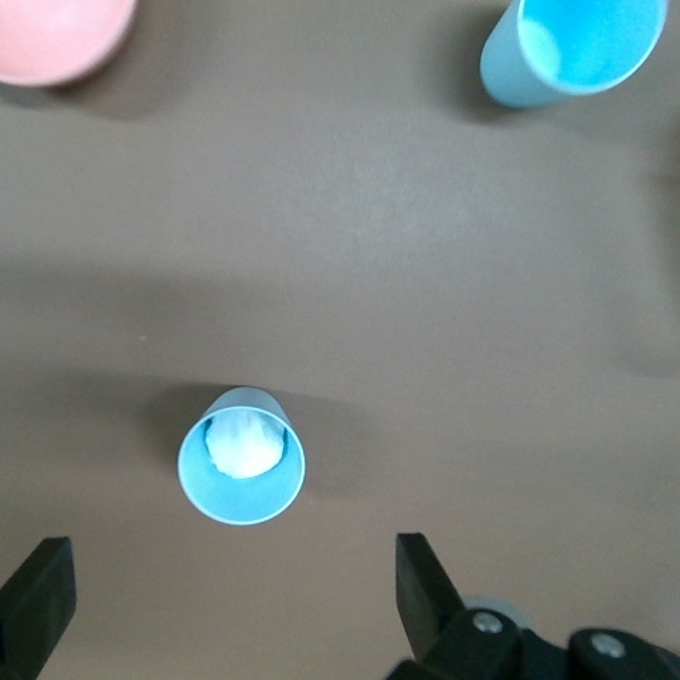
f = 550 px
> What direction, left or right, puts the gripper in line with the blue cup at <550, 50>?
right
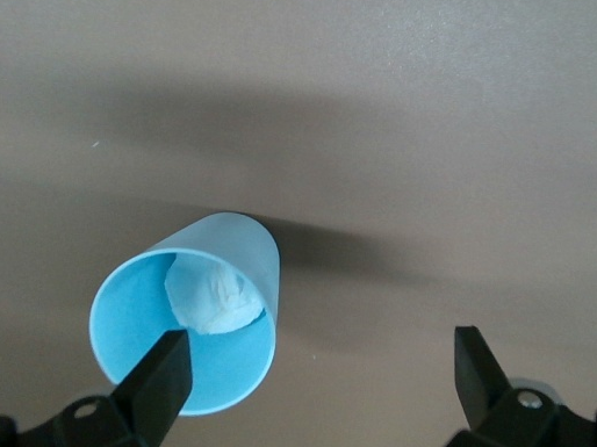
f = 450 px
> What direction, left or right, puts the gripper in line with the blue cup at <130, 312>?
left
